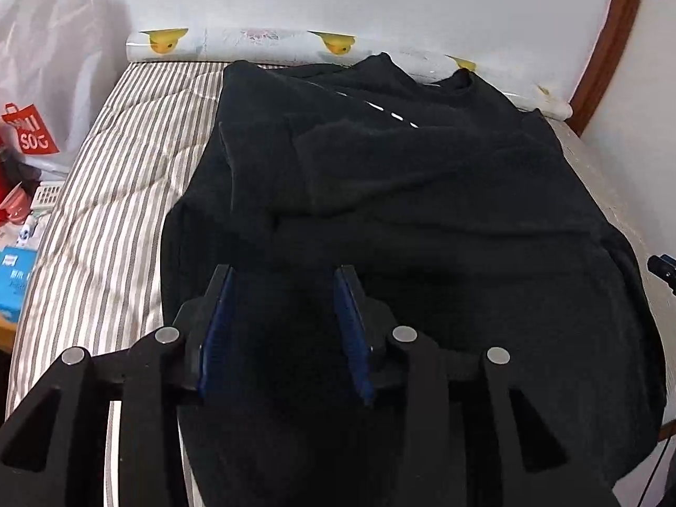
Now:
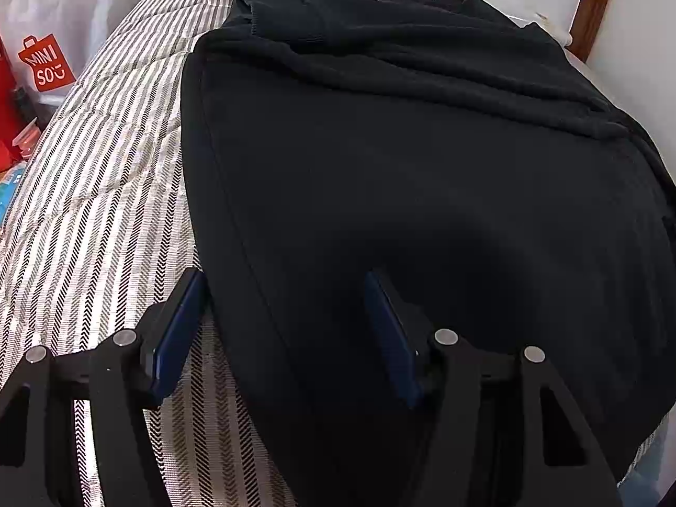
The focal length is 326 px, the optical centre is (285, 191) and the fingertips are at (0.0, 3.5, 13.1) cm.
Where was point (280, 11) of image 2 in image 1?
[263, 169]
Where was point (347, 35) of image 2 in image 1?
[332, 205]
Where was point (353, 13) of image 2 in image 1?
[342, 169]
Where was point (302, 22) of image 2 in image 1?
[286, 192]
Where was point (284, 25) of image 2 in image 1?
[265, 195]
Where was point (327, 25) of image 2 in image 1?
[312, 199]
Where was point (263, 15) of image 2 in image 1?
[244, 175]
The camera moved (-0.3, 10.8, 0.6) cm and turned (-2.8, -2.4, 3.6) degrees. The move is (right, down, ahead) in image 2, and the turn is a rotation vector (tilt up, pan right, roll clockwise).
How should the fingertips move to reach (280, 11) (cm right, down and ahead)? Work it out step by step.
In image 1: (263, 169)
Lens distortion: too large to triangulate
Depth by eye ≈ 21.5 cm
Right of the camera ≈ -0.4 cm
Down from the camera ≈ -13.3 cm
From the fingertips = (right, down, depth) - fingertips = (-0.4, -13.3, 21.5) - (0.0, 3.5, 13.1) = (-0.4, -16.8, 8.4) cm
Between the fingers? no
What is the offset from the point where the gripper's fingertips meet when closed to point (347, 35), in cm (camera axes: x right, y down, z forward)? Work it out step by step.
In image 1: (332, 205)
Lens distortion: too large to triangulate
Depth by eye ≈ 21.5 cm
Right of the camera ≈ 4.5 cm
Down from the camera ≈ -11.3 cm
From the fingertips = (right, down, depth) - fingertips = (4.5, -11.3, 21.5) - (0.0, 3.5, 13.1) = (4.5, -14.8, 8.4) cm
Between the fingers? no
